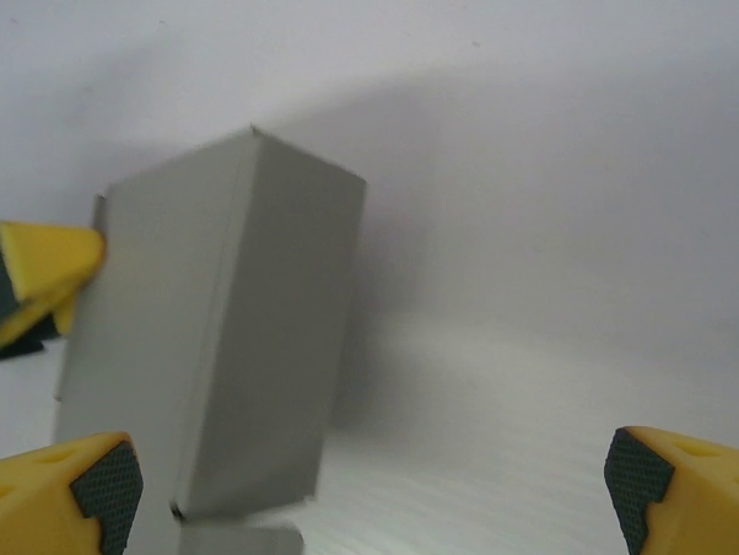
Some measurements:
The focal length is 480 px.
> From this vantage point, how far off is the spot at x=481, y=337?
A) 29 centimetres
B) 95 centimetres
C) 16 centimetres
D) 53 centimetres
C
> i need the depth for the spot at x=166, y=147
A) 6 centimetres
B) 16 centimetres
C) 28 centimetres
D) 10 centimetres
C
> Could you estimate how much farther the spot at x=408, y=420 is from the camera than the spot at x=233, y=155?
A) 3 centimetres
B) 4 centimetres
B
